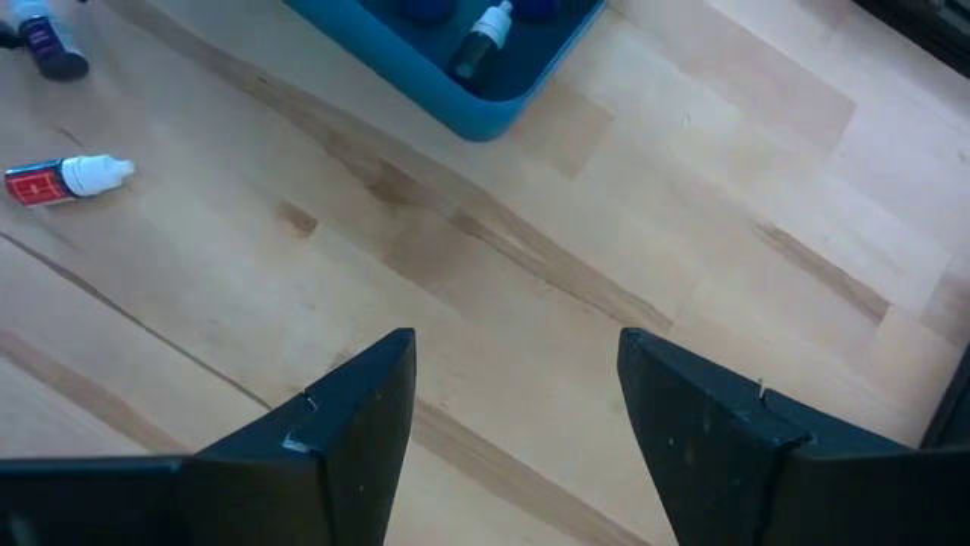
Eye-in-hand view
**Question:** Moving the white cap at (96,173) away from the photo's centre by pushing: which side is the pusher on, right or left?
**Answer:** Right.

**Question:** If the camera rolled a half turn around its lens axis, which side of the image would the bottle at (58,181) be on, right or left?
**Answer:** Right.

